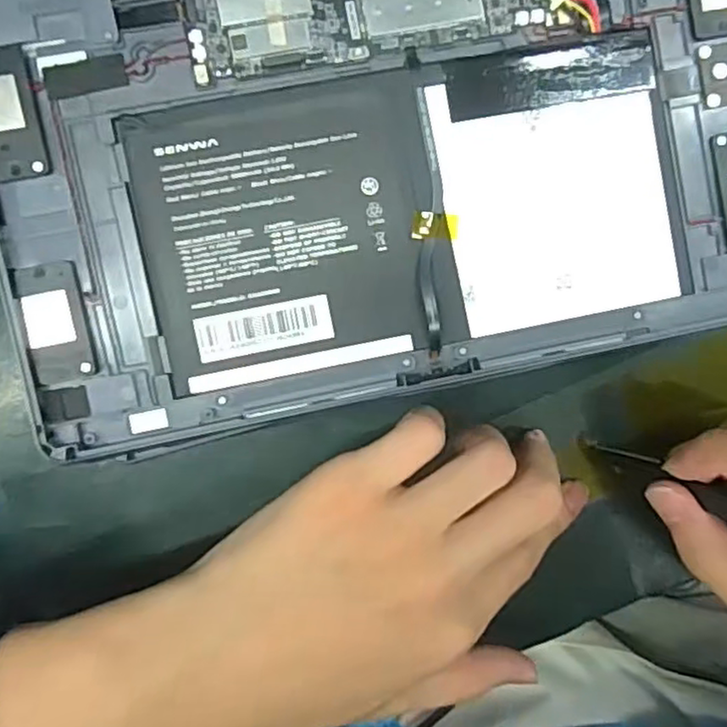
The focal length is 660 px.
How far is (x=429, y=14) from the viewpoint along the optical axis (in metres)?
0.20

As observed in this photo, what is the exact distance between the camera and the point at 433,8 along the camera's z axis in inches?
8.00

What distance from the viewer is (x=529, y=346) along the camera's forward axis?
216 millimetres

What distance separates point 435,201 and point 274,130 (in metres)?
0.06

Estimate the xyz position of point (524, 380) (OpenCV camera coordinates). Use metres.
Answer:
(0.067, 0.006, 0.269)

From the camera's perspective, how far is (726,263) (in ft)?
0.70

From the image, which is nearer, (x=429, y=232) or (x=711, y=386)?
(x=429, y=232)

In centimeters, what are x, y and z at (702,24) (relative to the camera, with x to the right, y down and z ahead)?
(11.4, -11.4, 20.3)

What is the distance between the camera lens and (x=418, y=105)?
0.676 feet

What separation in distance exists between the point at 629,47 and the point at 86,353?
0.20m

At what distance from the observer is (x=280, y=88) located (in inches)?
8.17

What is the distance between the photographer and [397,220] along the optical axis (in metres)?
0.21

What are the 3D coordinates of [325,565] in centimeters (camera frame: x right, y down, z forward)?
(-1.0, 6.0, 20.8)

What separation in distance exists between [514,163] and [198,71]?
105 mm

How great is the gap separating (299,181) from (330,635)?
0.461ft

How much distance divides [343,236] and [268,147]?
0.04 metres

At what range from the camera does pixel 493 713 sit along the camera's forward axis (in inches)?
13.77

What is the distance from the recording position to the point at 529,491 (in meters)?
0.22

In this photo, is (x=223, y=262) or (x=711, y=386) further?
(x=711, y=386)

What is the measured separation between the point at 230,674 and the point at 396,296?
123 mm
